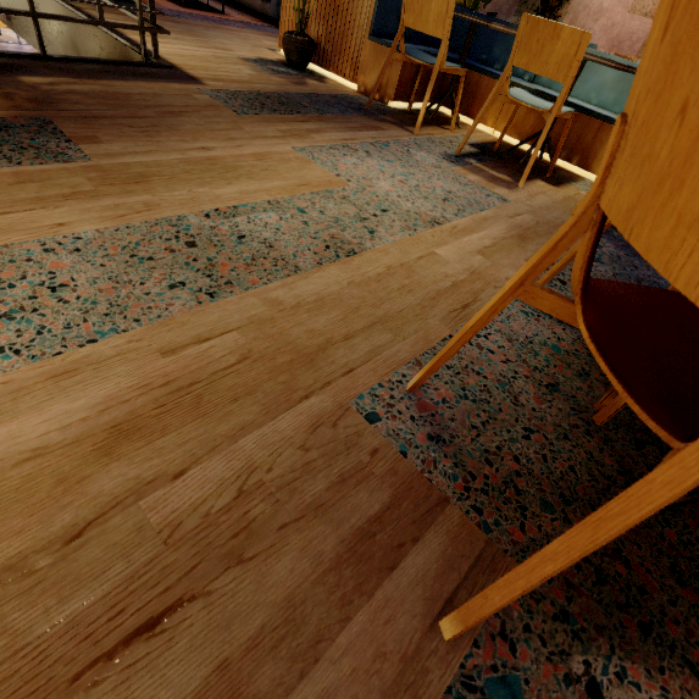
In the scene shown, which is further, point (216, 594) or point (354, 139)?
point (354, 139)

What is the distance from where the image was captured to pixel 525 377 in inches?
48.3

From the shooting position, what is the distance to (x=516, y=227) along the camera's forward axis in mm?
2127

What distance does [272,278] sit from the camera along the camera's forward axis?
1.30m

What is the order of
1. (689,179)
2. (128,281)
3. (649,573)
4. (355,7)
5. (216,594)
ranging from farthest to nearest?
(355,7)
(128,281)
(649,573)
(216,594)
(689,179)

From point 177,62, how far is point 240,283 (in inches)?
111

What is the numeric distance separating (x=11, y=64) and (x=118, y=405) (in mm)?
2554

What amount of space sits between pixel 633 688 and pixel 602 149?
3.74 metres

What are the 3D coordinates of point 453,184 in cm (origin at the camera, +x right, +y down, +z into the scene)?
(64, -102, 240)

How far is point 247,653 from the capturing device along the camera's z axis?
0.61m

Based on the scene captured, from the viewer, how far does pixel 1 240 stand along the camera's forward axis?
3.73 ft

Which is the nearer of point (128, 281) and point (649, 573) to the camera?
point (649, 573)

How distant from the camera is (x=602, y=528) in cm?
48

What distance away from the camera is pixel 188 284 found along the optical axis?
3.88 feet

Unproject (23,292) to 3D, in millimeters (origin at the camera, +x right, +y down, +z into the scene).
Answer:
(-844, -149, 1017)

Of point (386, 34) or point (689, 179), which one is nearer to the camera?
point (689, 179)

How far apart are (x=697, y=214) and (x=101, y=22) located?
334 centimetres

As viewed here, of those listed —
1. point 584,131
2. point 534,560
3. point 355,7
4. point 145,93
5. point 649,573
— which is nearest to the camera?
point 534,560

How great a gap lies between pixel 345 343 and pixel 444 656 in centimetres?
75

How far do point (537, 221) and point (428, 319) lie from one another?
1409mm

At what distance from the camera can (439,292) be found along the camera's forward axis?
4.84ft

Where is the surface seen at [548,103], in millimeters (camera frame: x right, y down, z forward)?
(1373, -1701, 2663)

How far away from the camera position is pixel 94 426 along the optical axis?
807mm
